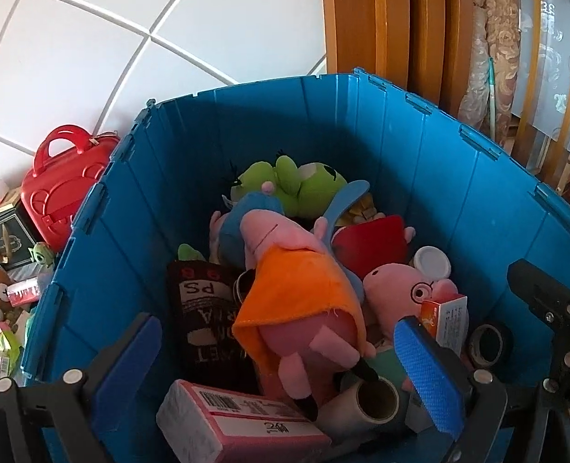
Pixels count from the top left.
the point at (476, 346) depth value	0.25 meters
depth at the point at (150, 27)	0.49 meters
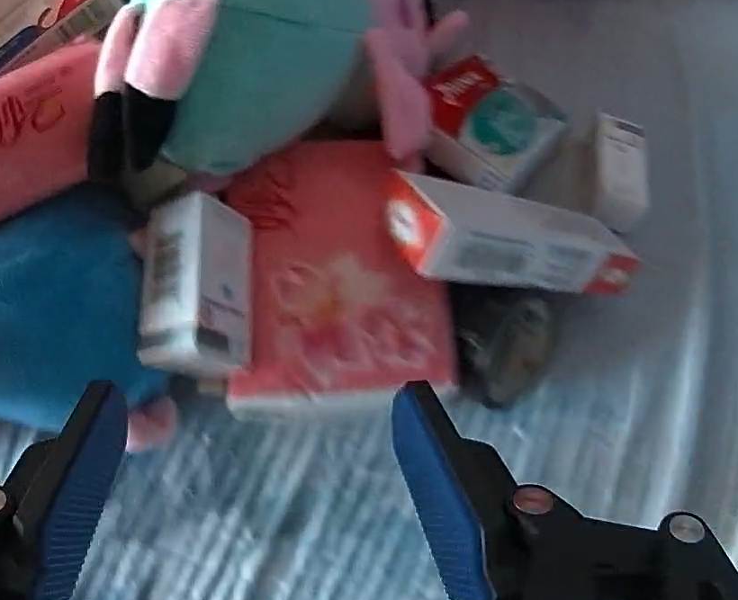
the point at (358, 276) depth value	0.20 meters
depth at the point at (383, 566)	0.21 meters
